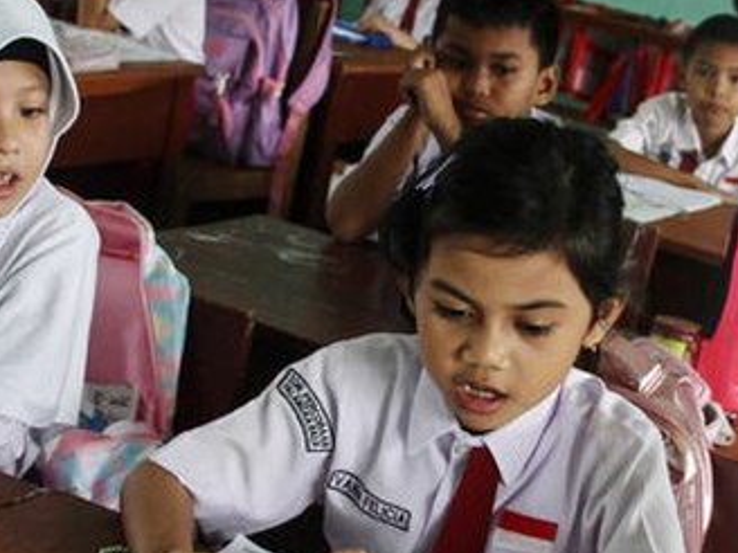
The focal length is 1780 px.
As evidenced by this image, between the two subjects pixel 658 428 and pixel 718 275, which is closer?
pixel 658 428

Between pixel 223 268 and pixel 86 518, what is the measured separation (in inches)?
31.9

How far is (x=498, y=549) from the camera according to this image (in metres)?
1.42

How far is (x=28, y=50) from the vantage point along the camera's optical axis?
5.52 ft

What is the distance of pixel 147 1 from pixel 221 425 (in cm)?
234

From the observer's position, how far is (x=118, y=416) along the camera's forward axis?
1780 mm

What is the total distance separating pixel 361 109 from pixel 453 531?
2.64 meters

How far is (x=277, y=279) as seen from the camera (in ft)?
6.81

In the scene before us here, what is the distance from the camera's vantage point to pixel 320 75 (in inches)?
149

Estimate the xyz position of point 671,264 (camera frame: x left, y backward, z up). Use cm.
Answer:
(-45, -264, 2)

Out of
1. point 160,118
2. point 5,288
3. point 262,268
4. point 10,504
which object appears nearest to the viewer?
point 10,504

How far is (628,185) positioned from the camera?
3039 millimetres

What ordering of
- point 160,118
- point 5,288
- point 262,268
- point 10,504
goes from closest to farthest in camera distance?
point 10,504, point 5,288, point 262,268, point 160,118

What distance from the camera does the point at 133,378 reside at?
1.79 m

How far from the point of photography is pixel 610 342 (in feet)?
5.48

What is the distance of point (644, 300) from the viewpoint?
2.55 m

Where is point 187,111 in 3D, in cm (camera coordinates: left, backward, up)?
(34, -344, 31)

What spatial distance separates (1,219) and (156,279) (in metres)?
0.19

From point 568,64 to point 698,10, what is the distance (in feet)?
5.53

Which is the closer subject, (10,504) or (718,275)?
(10,504)

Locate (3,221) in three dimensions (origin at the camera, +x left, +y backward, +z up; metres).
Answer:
(0.33, -1.66, 0.05)

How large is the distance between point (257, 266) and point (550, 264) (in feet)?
2.62

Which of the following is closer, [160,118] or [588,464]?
[588,464]
